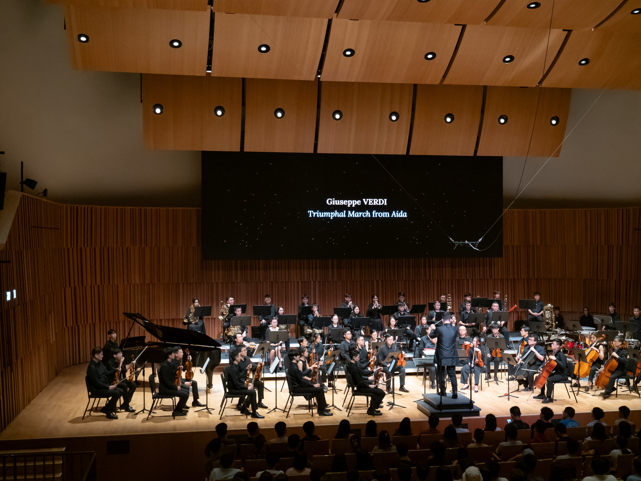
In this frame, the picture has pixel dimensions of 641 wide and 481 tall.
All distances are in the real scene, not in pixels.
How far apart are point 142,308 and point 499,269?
855cm

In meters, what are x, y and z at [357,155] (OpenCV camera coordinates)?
(0.83, -1.92, 14.15)

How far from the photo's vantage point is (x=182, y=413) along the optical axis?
30.7ft

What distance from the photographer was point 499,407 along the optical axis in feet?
32.3

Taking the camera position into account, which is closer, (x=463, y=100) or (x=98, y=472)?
(x=98, y=472)

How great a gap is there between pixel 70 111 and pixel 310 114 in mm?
4878

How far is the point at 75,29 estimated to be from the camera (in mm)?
10126

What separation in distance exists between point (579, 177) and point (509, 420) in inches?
343

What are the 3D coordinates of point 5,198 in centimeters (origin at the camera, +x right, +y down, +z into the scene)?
(-477, -63, 957)

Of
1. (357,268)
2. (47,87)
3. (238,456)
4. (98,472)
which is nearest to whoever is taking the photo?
(238,456)

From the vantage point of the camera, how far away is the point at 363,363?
9784 mm

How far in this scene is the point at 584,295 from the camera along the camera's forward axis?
1567cm

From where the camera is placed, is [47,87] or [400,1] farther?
[47,87]

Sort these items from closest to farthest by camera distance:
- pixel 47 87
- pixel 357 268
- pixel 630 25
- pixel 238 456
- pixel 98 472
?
pixel 238 456 → pixel 98 472 → pixel 630 25 → pixel 47 87 → pixel 357 268

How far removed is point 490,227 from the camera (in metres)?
14.7

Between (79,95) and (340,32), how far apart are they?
5760 mm

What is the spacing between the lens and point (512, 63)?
11.4 meters

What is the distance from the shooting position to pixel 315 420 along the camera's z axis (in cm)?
918

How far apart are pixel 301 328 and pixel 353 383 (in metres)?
4.08

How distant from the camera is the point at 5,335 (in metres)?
8.83

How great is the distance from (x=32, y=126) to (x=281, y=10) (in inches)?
241

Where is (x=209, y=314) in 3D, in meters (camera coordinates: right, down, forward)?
(-2.26, 1.50, 12.82)

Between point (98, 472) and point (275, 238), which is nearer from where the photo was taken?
point (98, 472)
